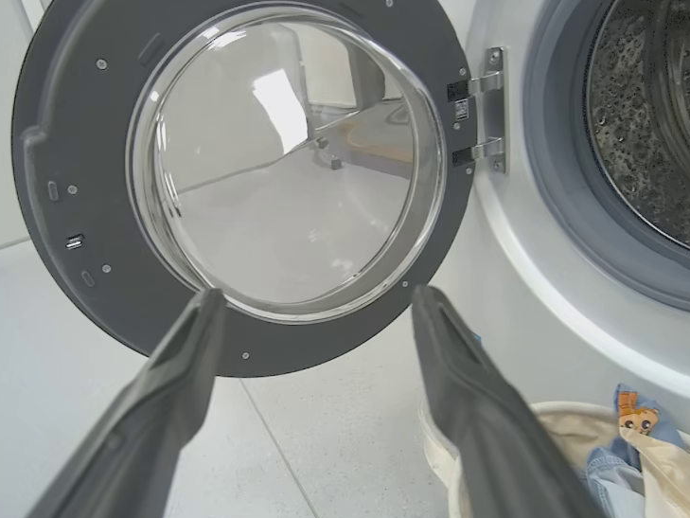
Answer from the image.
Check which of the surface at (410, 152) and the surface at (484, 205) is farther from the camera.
surface at (484, 205)
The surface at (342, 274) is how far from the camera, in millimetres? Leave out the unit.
512
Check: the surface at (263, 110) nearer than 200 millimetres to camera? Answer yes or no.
No
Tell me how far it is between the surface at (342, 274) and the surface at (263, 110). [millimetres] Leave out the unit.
192
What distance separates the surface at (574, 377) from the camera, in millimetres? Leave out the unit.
562
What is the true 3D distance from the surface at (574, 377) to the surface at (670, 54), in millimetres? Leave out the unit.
447
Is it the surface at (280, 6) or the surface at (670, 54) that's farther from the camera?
surface at (670, 54)
